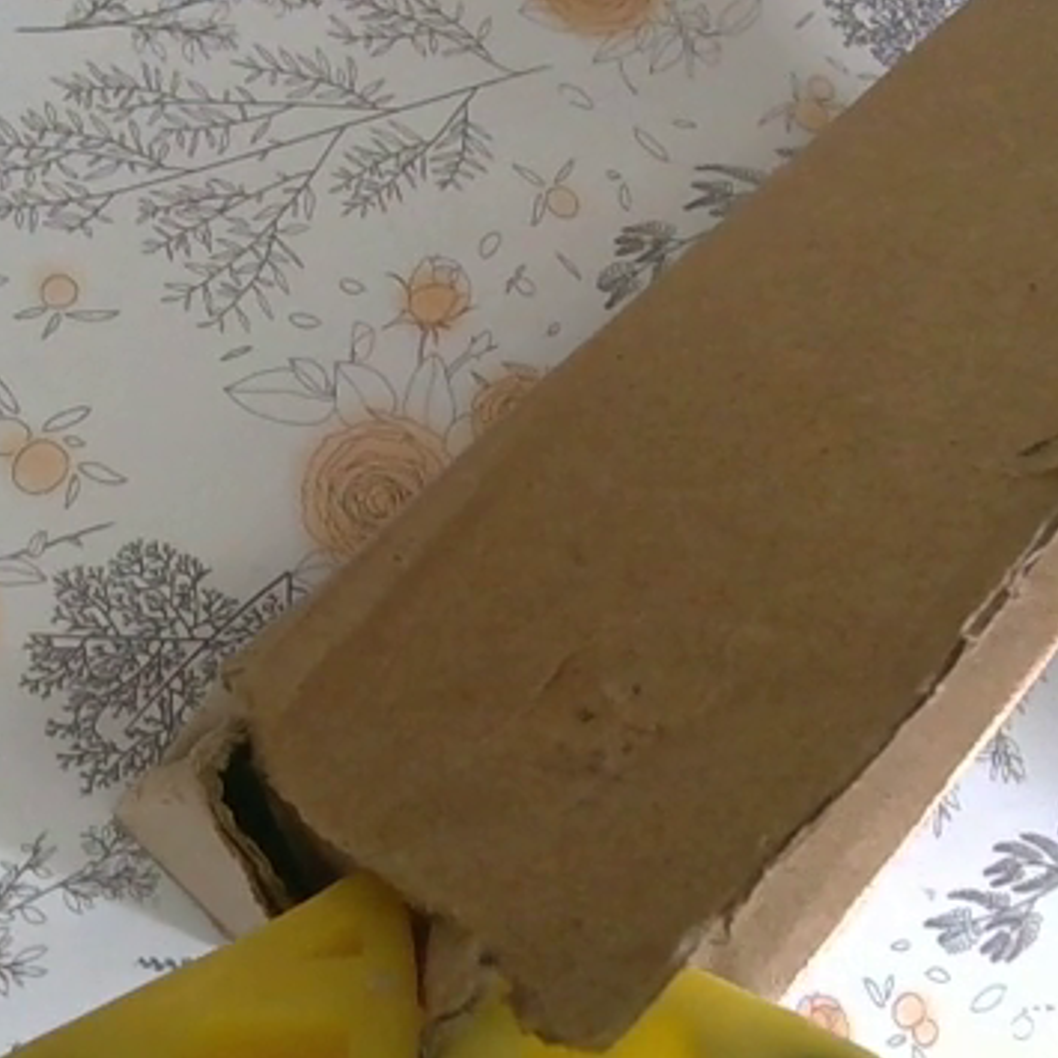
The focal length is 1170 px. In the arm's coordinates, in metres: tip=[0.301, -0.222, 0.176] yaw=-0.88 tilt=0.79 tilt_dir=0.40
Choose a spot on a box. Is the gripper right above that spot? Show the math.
Box: pixel (651, 680)
Spot straight below the gripper: (434, 942)
Error right in the image ~ 0.008 m
Error up in the image ~ 0.017 m
Image right, in the arm's axes = (cos(yaw), sin(yaw)) = (cos(-0.88), sin(-0.88)) = (0.637, -0.771)
Image up, in the arm's axes = (-sin(yaw), cos(yaw)) = (0.771, 0.637)
Move = error right * image right + error up * image up = 0.008 * (0.637, -0.771) + 0.017 * (0.771, 0.637) = (0.018, 0.005) m
Target = tip + move = (0.301, -0.222) + (0.018, 0.005) = (0.319, -0.217) m
Distance to move = sqrt(0.018**2 + 0.005**2) = 0.019 m
Lined up (within 0.02 m)? 0.019 < 0.02, so yes
